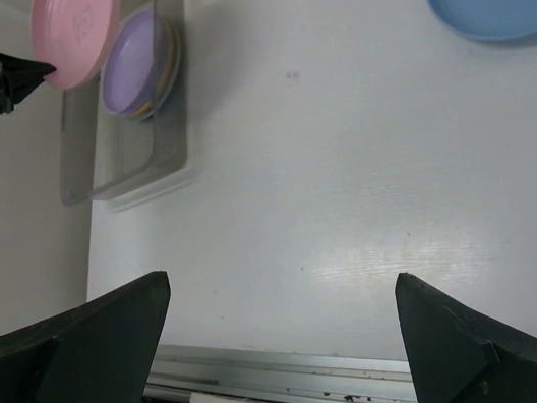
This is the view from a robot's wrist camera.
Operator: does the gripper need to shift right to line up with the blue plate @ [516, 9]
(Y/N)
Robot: Y
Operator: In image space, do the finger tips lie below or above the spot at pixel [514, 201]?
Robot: below
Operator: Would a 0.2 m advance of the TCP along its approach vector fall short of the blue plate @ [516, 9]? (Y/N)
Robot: Y
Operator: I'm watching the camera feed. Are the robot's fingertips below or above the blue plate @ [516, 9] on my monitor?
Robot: below
